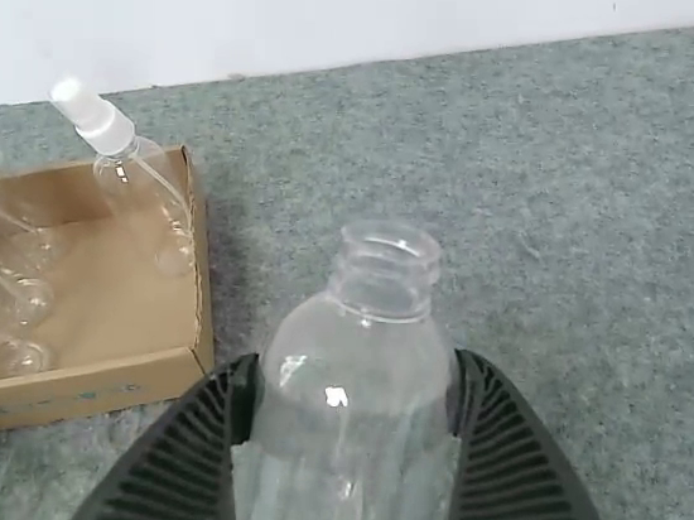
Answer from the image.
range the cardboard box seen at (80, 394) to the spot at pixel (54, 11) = 30.3 centimeters
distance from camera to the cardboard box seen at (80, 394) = 30.9 centimeters
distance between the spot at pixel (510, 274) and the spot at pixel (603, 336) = 6.7 centimeters
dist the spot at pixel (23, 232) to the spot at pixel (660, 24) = 55.7 centimeters
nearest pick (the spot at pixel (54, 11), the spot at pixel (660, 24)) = the spot at pixel (54, 11)
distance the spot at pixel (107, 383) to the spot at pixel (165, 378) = 2.9 centimeters
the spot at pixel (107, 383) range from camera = 30.7 centimeters
